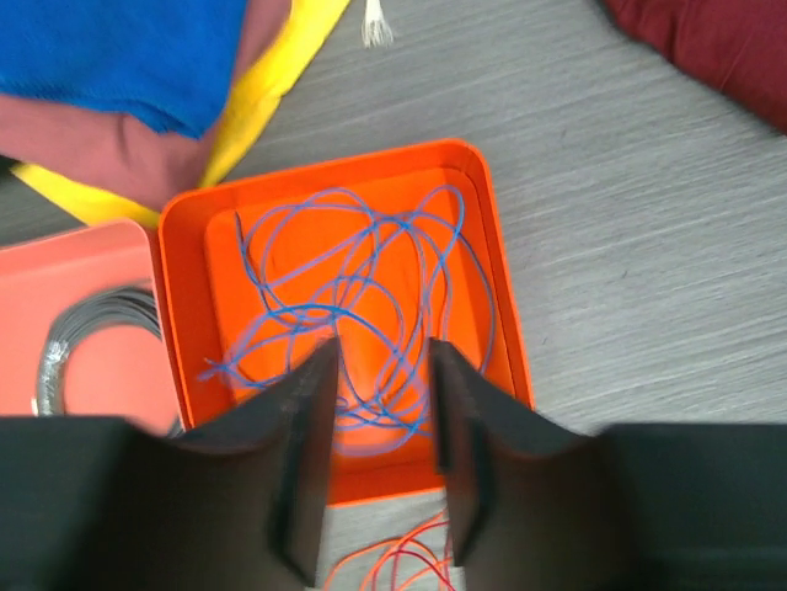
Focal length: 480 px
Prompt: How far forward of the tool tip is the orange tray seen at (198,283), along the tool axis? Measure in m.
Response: approximately 0.11 m

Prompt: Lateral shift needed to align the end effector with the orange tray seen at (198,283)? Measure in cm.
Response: 12 cm left

